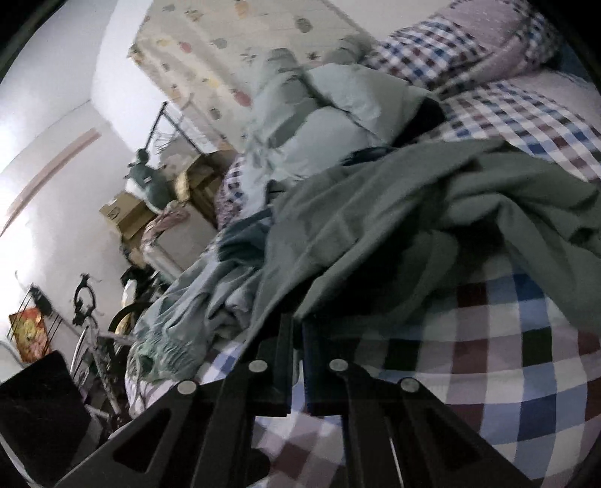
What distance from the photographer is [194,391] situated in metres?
0.063

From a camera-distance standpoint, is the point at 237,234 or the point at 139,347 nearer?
the point at 237,234

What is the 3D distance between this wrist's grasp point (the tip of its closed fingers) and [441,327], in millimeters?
100

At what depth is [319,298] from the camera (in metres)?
0.121

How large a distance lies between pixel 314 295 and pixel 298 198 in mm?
165

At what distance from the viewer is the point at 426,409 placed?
0.175 feet

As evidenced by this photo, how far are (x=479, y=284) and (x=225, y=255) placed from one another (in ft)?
0.966

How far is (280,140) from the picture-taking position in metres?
0.427

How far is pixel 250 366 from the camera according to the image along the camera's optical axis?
76mm

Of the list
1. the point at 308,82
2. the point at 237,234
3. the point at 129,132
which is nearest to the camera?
the point at 237,234

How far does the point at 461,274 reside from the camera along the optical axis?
0.480 feet

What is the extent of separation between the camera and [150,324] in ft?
1.354

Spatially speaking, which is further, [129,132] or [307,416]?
[129,132]

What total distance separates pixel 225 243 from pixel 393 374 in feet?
0.832

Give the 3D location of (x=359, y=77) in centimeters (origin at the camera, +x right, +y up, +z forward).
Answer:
(11.2, 32.8, 30.5)

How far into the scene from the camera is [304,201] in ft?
0.822

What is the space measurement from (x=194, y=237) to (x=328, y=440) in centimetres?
136.3

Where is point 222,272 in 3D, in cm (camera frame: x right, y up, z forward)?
(-12.9, -2.1, 39.0)

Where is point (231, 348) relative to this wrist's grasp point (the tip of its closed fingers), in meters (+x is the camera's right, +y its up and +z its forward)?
(-0.085, -0.078, 0.146)

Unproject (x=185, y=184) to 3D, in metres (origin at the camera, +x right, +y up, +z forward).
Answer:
(-0.701, 0.479, 1.279)

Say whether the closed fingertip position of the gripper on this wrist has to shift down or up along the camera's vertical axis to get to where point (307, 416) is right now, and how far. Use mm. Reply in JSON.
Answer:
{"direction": "down", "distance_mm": 74}

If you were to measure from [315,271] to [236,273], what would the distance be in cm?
27.1

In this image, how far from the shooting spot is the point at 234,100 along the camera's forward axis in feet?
3.602

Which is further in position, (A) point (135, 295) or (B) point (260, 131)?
(A) point (135, 295)

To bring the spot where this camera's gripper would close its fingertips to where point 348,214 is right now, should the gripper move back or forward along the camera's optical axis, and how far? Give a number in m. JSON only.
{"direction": "forward", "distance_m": 0.031}

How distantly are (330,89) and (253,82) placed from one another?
0.279 meters

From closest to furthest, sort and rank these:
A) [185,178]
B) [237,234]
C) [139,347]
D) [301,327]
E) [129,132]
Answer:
[301,327]
[237,234]
[139,347]
[185,178]
[129,132]
